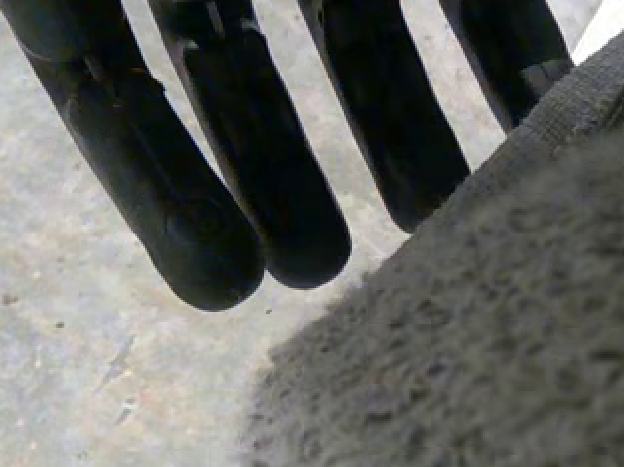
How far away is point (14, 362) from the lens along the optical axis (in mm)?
457

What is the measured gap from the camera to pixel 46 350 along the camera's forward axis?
1.519 feet

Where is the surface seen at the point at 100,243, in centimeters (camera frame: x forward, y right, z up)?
(48.9, -12.4, -0.7)

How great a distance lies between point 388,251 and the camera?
0.546 metres

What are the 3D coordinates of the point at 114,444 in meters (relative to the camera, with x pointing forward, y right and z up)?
(0.459, -0.111, -0.121)

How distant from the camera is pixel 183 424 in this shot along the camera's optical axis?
473 mm

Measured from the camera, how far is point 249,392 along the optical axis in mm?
488

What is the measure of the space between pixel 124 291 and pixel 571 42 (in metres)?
0.418

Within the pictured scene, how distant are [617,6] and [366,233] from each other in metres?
0.288

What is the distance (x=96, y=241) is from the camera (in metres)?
0.489

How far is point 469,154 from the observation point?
588 millimetres

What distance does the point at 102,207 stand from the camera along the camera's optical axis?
0.496 m

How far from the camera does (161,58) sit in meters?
0.535

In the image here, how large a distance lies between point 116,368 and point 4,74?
0.187 metres

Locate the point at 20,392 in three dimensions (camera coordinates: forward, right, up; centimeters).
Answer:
(45.3, -15.9, -8.9)
